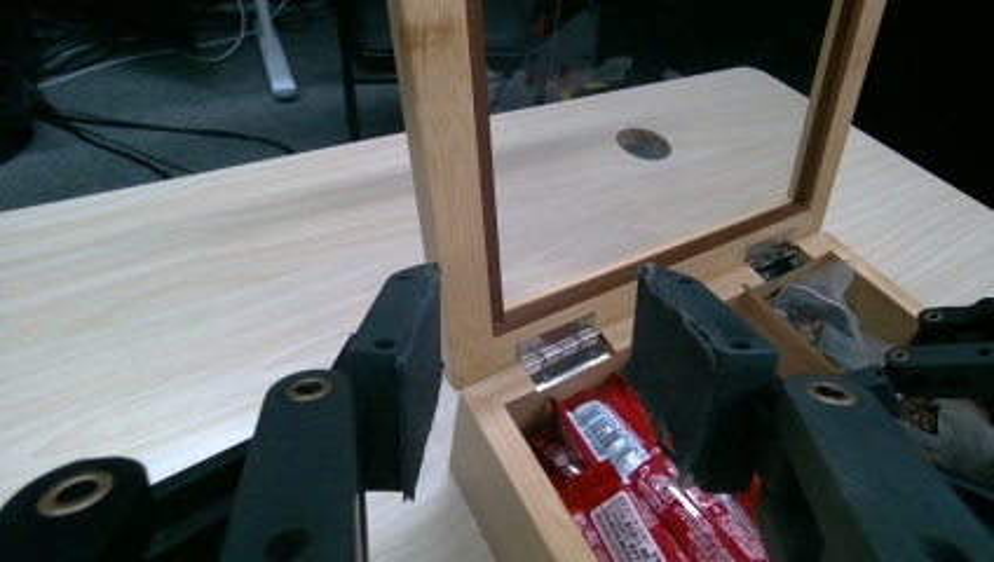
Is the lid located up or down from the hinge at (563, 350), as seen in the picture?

Up

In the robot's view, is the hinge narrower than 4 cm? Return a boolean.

True

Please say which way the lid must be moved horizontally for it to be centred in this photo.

Left

